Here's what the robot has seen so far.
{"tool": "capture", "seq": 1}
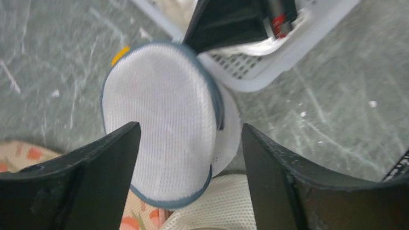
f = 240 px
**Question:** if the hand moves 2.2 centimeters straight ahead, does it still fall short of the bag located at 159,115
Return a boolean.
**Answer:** true

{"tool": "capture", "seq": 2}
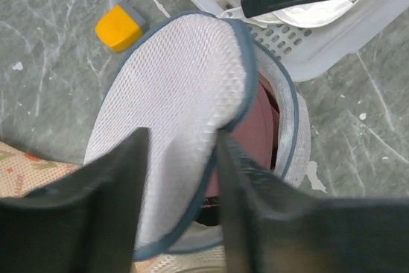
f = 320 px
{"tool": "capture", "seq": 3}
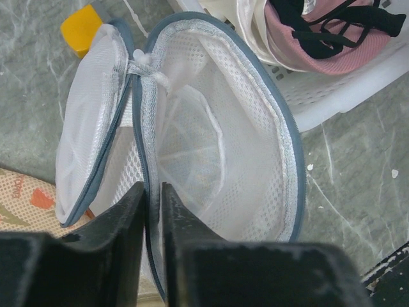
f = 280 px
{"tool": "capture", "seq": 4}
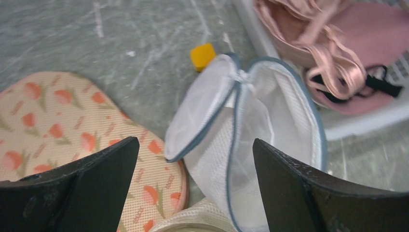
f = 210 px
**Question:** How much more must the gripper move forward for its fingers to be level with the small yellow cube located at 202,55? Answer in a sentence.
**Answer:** Projected onto the approach axis, the distance from the fingertips to the small yellow cube located at 202,55 comes to 22.8 centimeters.

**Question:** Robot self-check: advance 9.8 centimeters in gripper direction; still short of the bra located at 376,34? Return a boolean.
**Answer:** true

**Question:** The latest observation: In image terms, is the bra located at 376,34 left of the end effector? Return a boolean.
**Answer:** false

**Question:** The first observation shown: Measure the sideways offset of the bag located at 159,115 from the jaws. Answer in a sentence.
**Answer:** The side offset from the fingertips to the bag located at 159,115 works out to 3.2 centimeters left.

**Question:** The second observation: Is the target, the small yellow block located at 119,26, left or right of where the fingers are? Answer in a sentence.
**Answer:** To line up with the small yellow block located at 119,26, the gripper must shift left.

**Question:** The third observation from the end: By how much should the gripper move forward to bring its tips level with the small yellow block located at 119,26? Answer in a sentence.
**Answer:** Measured along the approach axis, the fingertips are short of the small yellow block located at 119,26 by 21.2 centimeters.

